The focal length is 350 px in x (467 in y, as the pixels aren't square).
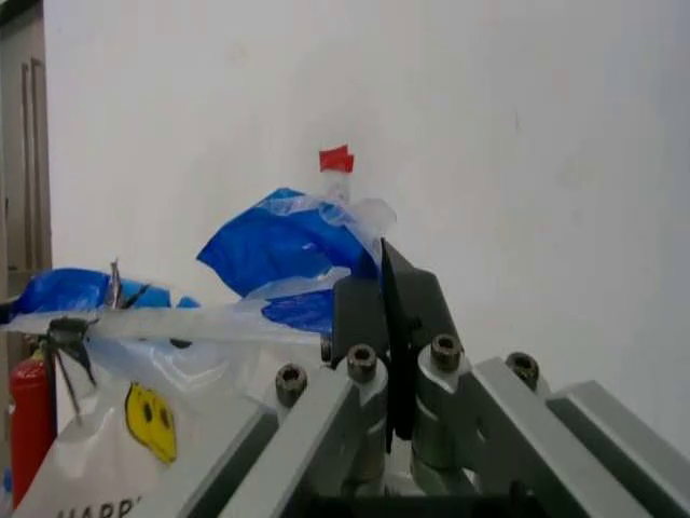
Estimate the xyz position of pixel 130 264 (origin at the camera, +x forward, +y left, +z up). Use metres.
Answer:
(0.741, 0.448, -0.006)

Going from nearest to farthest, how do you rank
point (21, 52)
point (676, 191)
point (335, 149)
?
point (676, 191), point (335, 149), point (21, 52)

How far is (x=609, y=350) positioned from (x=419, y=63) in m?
0.37

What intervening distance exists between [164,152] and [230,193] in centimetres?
18.0

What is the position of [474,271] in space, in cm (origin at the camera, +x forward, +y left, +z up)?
(46.7, -18.0, -1.0)

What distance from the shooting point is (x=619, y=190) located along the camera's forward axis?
40.5cm

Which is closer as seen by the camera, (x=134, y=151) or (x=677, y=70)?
(x=677, y=70)

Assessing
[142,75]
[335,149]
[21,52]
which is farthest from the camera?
[21,52]

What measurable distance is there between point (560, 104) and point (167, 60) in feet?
2.26

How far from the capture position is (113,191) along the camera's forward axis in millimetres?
759

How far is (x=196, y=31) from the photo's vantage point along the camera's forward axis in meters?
0.66

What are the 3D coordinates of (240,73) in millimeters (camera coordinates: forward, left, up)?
(625, 179, 252)

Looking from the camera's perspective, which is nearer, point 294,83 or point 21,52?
point 294,83

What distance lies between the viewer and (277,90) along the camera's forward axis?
597 mm

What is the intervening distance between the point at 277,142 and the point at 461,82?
0.990ft

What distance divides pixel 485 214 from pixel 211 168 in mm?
482

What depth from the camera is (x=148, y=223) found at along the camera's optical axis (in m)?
0.72

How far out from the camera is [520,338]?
44.2cm

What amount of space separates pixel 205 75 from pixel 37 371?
2.395ft

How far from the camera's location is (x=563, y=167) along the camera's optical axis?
1.406 ft

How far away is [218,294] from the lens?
63.6 cm

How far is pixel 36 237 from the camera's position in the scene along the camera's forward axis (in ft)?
8.91
